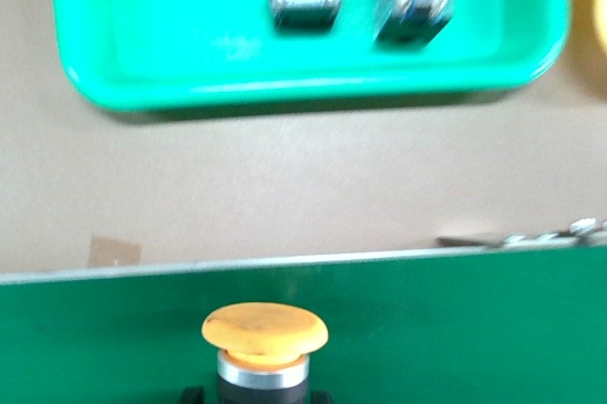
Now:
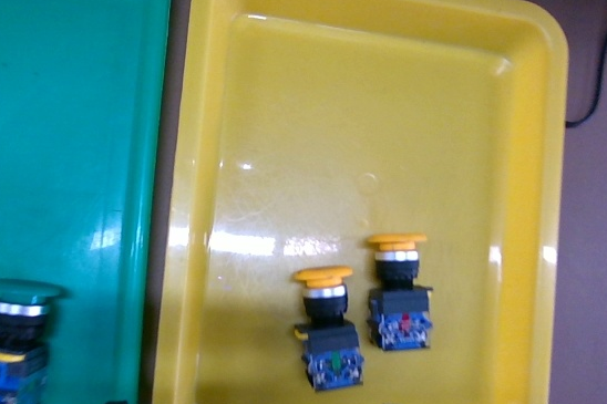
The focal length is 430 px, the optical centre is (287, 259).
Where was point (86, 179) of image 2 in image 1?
out of view
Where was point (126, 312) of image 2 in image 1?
out of view
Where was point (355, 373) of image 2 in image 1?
out of view
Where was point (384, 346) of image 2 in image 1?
out of view
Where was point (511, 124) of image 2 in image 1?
out of view
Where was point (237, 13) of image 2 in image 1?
out of view
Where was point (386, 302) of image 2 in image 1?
out of view
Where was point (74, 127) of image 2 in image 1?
out of view
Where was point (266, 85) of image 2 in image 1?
out of view
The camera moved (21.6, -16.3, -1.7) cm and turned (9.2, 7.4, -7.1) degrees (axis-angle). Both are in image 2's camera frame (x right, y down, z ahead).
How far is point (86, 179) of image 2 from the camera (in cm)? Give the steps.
Match in image 1: out of view, so can't triangulate
Depth by eye: about 28.4 cm
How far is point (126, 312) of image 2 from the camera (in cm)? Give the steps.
Match in image 1: out of view, so can't triangulate
Depth by eye: about 26.7 cm
